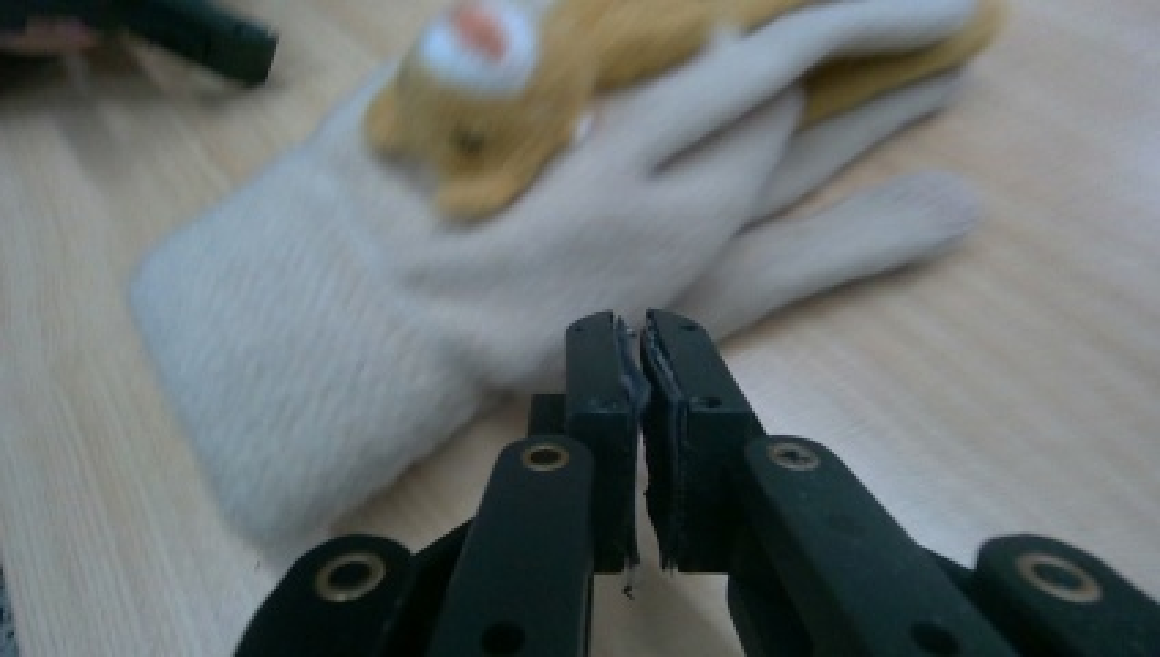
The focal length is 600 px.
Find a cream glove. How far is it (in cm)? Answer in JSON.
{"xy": [348, 318], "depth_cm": 12.8}
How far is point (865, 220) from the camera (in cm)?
12.7
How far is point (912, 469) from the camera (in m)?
0.12
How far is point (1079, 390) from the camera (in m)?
0.12
